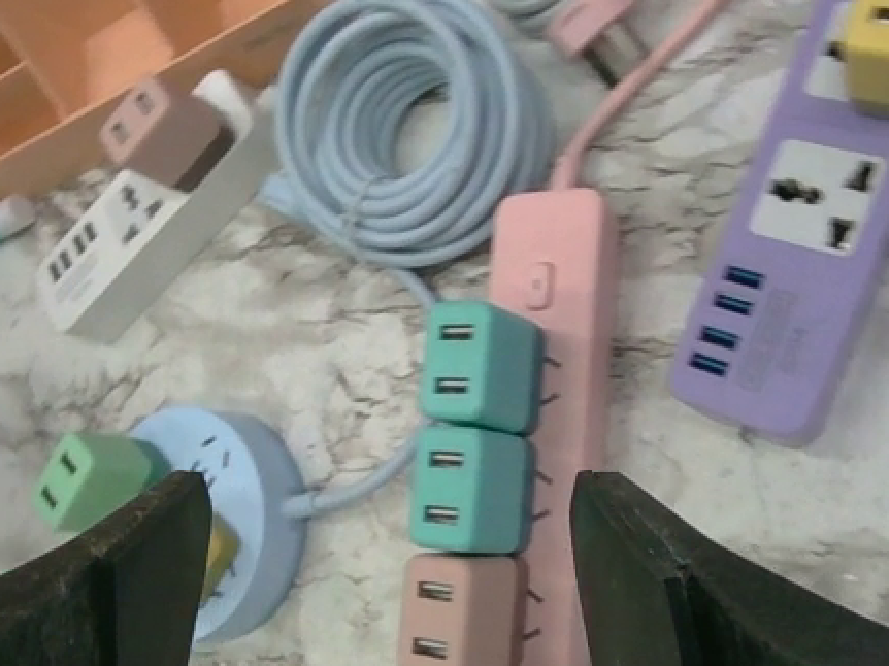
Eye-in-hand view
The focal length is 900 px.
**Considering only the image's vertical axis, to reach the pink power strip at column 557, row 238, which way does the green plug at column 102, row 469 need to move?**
up

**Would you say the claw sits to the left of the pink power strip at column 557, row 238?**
Yes.

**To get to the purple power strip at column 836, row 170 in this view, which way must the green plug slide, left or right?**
right

